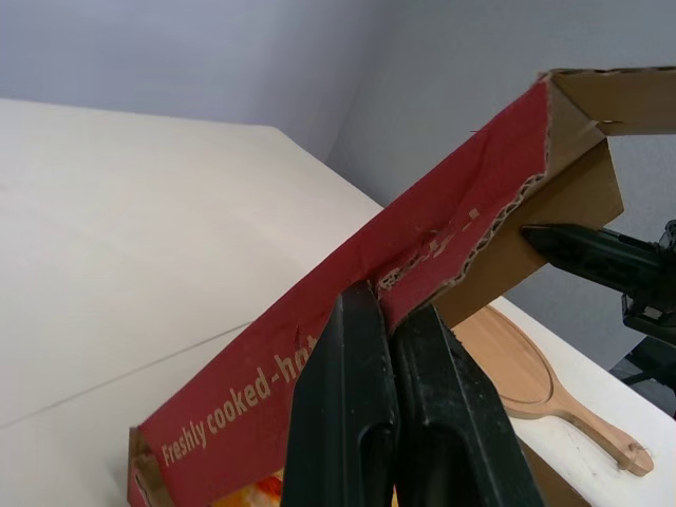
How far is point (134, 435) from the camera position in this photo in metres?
0.193

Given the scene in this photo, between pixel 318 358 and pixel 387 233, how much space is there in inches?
1.56

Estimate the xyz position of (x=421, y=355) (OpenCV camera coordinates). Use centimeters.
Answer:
(1.3, 1.6, 6.6)

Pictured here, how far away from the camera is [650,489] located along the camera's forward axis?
0.397 metres

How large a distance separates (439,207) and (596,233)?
0.180 metres

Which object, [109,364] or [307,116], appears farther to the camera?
[307,116]

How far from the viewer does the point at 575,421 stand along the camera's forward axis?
0.435 m

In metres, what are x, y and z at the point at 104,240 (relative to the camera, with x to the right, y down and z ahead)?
(-0.198, -0.012, 0.347)

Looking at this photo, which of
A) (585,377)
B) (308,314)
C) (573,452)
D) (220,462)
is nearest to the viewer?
(308,314)

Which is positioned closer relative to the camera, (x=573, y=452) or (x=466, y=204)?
(x=466, y=204)

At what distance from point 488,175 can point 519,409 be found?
15.38 inches

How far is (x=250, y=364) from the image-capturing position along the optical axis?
0.413 feet

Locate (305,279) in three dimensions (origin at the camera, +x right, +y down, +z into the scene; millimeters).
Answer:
(-9, 7, 113)

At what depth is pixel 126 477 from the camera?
20.5 cm

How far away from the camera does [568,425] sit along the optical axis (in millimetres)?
432

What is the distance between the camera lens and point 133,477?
7.33 inches

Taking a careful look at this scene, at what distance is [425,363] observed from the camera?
0.212ft

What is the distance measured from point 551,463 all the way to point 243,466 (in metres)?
0.347

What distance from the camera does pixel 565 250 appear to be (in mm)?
226

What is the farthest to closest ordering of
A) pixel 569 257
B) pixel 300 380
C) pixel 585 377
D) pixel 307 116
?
pixel 307 116
pixel 585 377
pixel 569 257
pixel 300 380

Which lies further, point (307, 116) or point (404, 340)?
point (307, 116)

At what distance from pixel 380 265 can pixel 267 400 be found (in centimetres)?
5.6

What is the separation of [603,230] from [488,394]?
0.701ft
